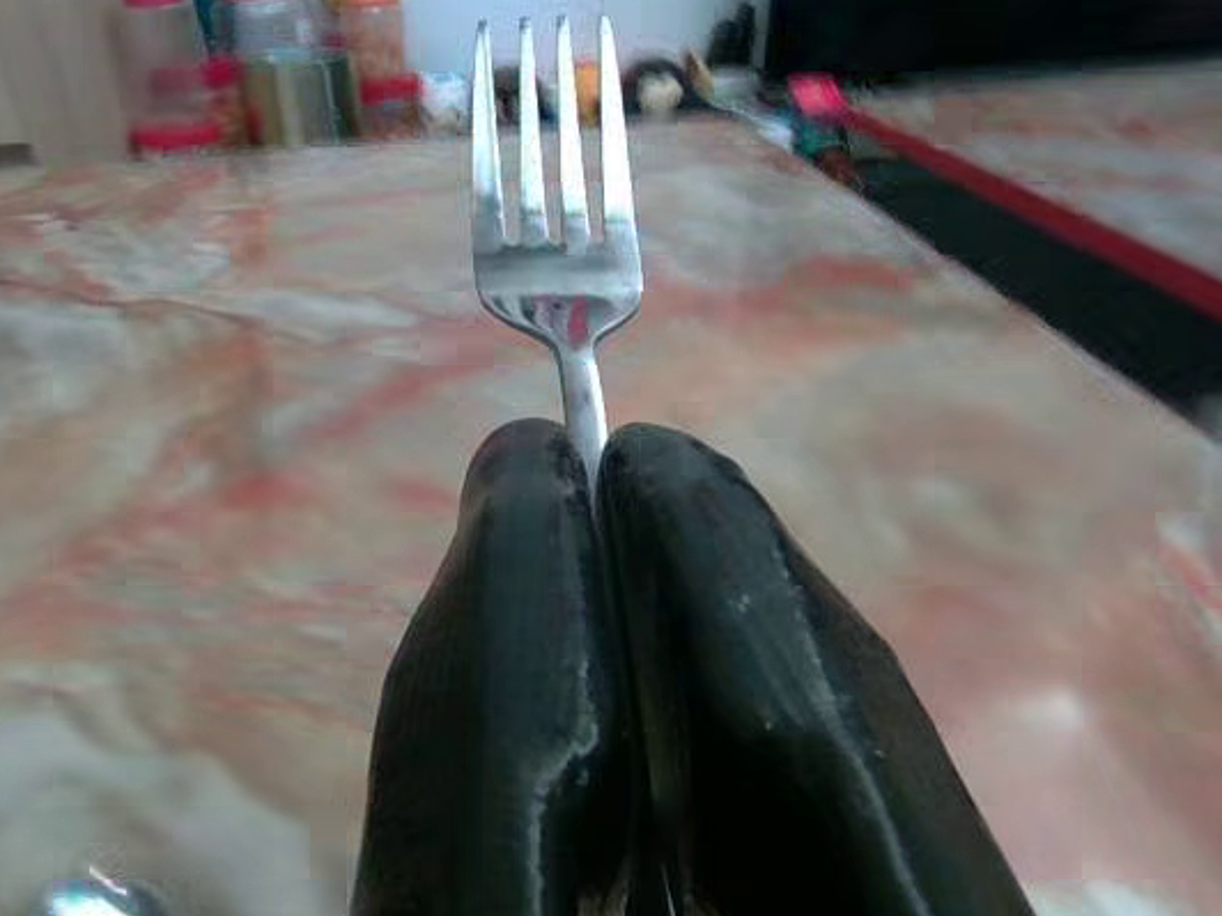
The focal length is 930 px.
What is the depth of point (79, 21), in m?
0.959
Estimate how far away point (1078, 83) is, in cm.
92.7
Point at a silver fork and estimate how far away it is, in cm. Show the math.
Position in the image: (568, 292)
Opposite edges: (473, 265), (638, 247)
Size in pixels = sqrt((638 - 473)^2 + (265 - 247)^2) = 166 px
Physical size ≈ 2.3 cm
Distance = focal length * physical size / size in pixels = 930 * 2.3 / 166 = 12.9 cm
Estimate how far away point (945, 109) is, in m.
0.861
